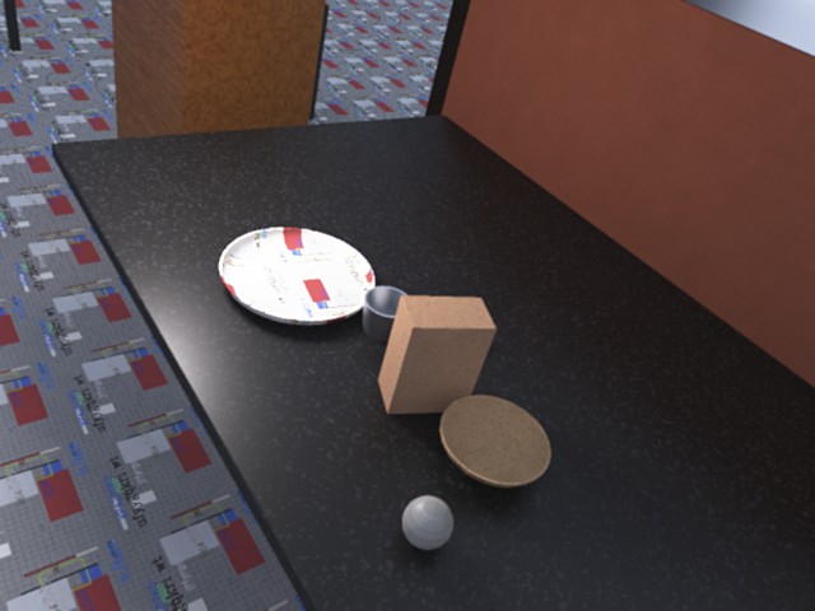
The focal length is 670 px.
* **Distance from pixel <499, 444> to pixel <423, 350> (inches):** 6.9 inches
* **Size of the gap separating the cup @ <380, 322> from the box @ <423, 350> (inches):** 2.9 inches
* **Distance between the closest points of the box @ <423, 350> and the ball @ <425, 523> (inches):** 6.1 inches
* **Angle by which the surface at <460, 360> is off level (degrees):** 90 deg
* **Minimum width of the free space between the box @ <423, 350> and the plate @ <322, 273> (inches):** 4.5 inches
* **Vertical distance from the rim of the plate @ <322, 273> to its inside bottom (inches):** 0.8 inches
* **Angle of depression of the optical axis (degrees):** 37 deg
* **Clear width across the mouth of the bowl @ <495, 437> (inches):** 5.5 inches
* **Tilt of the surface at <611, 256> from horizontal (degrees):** 0 deg
